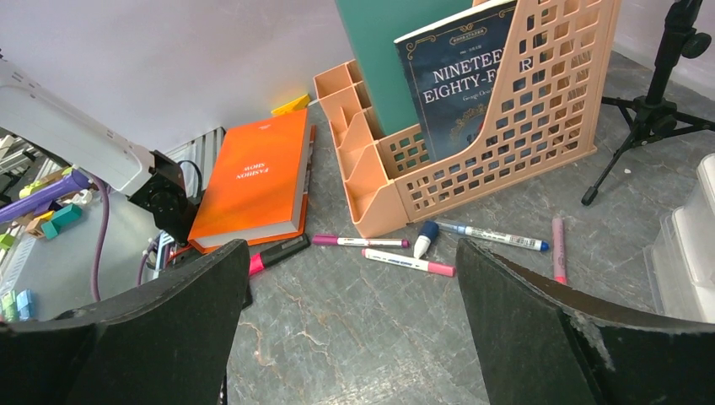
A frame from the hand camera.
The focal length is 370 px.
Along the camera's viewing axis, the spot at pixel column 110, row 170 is 0.485 m out.
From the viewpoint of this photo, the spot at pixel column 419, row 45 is 0.391 m away.
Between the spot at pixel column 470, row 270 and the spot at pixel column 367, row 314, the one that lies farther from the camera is the spot at pixel column 367, row 314.
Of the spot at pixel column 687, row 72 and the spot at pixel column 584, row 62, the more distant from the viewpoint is the spot at pixel column 687, row 72.
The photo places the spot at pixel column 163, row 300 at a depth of 0.084 m.
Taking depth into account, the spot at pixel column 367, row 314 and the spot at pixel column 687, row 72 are 0.541 m apart.
